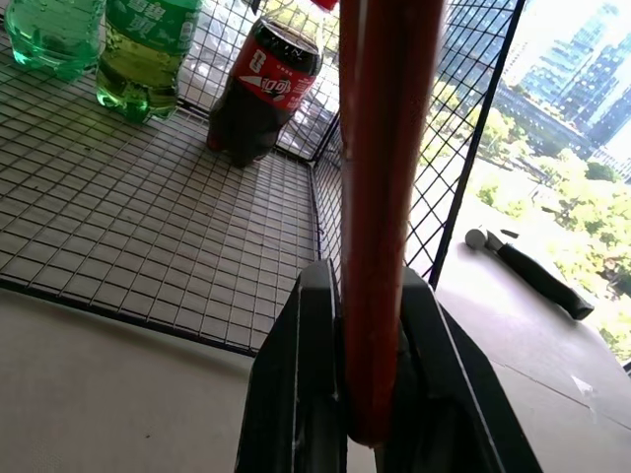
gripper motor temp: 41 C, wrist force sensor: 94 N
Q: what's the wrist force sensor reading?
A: 94 N
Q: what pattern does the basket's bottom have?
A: a wire grid
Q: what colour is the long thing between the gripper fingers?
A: It's reddish-brown.
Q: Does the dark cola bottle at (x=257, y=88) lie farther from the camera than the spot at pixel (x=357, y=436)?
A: Yes.
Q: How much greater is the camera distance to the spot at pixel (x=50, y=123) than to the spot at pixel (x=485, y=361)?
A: 188 mm.
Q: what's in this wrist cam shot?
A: A dark gripper holds a reddish-brown stick-like object in front of a black wire mesh basket with drink bottles in it, next to a window looking out on trees and tall buildings.
